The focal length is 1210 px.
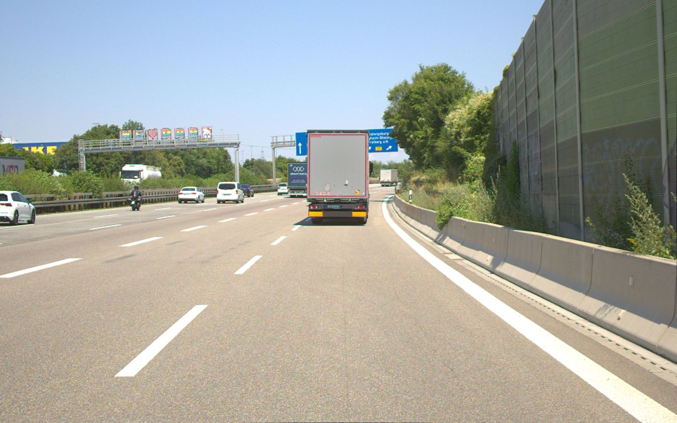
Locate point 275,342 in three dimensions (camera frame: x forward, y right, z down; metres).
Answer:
(12.07, -0.61, 1.34)

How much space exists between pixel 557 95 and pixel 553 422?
17870 mm

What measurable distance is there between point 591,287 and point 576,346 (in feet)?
11.1

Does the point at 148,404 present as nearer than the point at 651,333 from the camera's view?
Yes

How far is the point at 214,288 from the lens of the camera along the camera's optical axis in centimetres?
1845

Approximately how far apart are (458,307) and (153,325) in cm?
414

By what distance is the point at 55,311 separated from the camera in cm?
1521

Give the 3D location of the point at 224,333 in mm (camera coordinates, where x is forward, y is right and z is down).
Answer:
(12842, -1189, 1330)

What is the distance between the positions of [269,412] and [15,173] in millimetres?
65055

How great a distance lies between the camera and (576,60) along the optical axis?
2134cm

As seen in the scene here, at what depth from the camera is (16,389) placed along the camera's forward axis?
9.30m

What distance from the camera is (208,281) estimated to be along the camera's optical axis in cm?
2008

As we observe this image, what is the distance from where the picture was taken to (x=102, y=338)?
1244 centimetres

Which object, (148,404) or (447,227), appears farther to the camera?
(447,227)

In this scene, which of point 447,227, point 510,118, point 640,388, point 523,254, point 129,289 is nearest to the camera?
point 640,388

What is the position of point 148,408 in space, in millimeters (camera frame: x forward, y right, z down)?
(8476, -1317, 1401)

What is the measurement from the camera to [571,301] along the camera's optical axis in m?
15.5

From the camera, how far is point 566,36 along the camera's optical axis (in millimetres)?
22848

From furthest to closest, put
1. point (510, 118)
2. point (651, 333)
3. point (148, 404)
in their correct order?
1. point (510, 118)
2. point (651, 333)
3. point (148, 404)

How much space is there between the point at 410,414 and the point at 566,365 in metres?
2.69

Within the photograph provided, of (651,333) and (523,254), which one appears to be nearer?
(651,333)

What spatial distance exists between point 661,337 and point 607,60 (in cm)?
790

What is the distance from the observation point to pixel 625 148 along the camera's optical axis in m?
17.6
